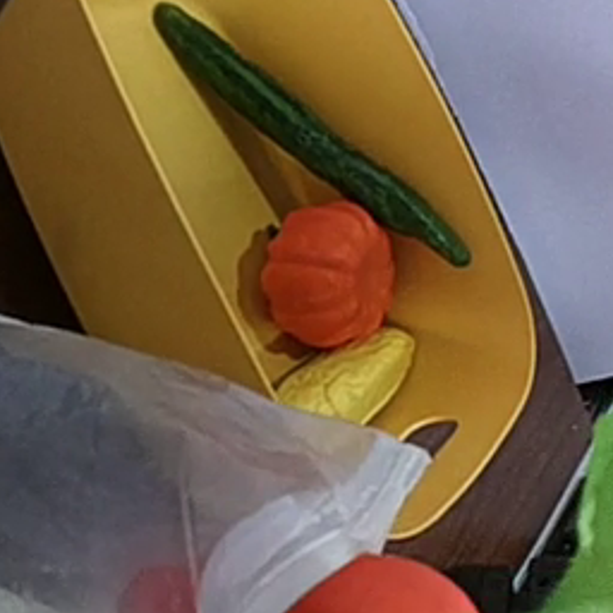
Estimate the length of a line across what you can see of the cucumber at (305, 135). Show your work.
True size ≈ 23.1 cm
Opposite edges: (154, 16), (466, 262)
Apparent size = √((466 − 154)² + (262 − 16)²) = 397 px
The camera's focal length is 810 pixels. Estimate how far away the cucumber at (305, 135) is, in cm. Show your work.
Distance = focal length × true size ÷ apparent size = 810 × 23.1 ÷ 397 = 47.1 cm
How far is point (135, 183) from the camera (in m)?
0.29
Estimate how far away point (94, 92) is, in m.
0.29
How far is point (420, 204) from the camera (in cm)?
43.8
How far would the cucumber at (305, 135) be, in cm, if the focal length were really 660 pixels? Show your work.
Distance = focal length × true size ÷ apparent size = 660 × 23.1 ÷ 397 = 38.4 cm
